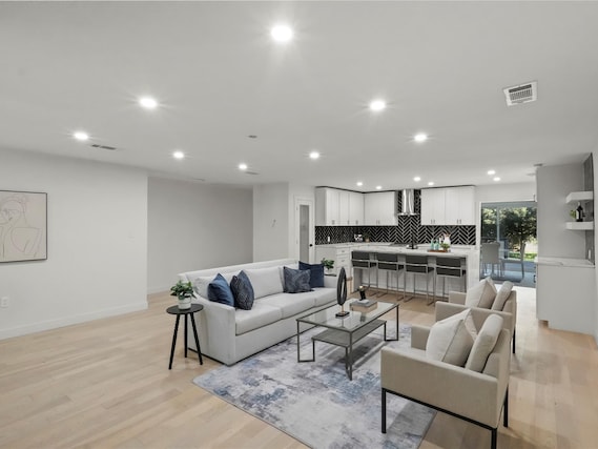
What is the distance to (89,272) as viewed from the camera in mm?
4882

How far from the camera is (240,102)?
2.54 meters

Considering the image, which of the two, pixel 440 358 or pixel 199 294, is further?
pixel 199 294

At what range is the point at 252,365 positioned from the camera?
3271 mm

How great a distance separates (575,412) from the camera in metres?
2.37

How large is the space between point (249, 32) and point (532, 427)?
10.4 ft

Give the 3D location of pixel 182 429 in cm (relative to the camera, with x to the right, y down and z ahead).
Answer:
(-83, 147, 230)

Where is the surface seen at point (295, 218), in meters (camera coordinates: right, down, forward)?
(-0.06, -0.15, 7.48)

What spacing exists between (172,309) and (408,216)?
7.00m

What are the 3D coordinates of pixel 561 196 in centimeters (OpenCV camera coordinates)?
(418, -45, 486)

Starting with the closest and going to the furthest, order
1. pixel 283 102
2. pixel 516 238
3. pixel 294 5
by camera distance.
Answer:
pixel 294 5, pixel 283 102, pixel 516 238

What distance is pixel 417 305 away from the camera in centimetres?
553

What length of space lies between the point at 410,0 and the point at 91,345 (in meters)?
4.62

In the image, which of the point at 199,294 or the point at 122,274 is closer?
the point at 199,294

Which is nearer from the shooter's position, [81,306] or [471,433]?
[471,433]

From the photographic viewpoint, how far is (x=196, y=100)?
2.51 metres

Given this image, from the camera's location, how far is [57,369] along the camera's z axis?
331 cm

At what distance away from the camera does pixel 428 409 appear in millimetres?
2433

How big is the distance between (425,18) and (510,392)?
300cm

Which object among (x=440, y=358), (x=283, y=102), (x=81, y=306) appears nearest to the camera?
(x=440, y=358)

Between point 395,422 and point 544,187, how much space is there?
4.72 m

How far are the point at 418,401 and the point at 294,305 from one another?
86.9 inches

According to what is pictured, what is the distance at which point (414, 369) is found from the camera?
6.66 ft
